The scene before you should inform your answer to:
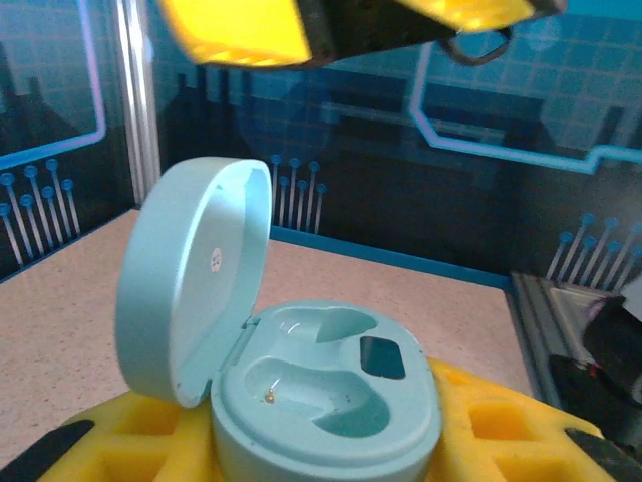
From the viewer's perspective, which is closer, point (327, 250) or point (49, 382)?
point (49, 382)

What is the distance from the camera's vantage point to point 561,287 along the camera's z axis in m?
0.66

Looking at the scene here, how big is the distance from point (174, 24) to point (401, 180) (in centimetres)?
60.9

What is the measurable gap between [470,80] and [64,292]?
2.155ft

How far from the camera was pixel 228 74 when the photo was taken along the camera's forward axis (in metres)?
0.67

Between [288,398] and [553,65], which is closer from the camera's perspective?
[288,398]

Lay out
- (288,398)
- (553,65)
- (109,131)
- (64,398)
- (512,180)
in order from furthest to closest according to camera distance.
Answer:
(109,131)
(512,180)
(553,65)
(64,398)
(288,398)

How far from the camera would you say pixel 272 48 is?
127 millimetres

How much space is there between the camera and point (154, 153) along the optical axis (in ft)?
2.53

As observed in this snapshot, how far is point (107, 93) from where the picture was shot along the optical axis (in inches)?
26.43

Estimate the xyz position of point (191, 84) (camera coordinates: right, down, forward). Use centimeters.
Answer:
(-23.4, -28.0, 69.9)

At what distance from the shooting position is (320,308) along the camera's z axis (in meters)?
0.10

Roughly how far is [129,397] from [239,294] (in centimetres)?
3.3

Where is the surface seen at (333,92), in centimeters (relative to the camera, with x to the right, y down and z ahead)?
(2.1, -24.3, 64.3)

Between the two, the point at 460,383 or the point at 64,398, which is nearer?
the point at 460,383

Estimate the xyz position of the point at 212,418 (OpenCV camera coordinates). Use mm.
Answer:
(-17, 28, 60)

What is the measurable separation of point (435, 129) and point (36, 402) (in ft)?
2.05

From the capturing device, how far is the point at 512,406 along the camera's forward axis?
6.6cm

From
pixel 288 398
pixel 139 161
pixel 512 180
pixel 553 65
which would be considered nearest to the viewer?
pixel 288 398

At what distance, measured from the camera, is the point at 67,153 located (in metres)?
0.62

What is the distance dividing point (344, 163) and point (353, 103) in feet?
0.33

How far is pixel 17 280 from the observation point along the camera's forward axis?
539 mm

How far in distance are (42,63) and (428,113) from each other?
57.3 cm
